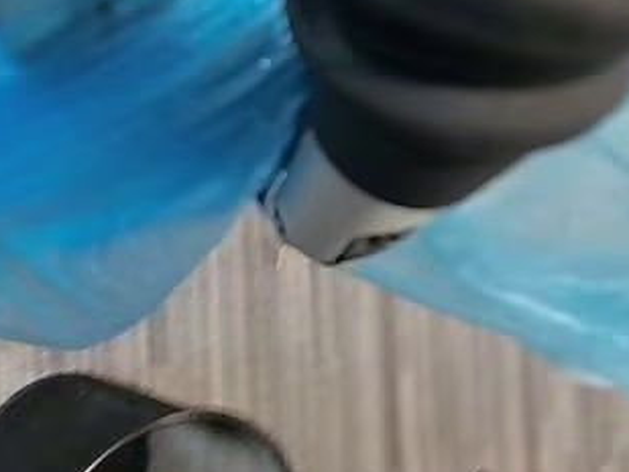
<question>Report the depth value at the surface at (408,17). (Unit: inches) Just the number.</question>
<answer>2.1</answer>
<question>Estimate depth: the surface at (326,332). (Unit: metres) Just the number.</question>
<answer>0.860</answer>
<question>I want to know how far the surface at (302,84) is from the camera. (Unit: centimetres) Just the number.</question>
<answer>8.4</answer>
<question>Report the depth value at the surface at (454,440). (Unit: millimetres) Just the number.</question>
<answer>1062</answer>
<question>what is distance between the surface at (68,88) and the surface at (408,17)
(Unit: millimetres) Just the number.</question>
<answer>57</answer>
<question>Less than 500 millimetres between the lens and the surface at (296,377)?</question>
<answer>no</answer>
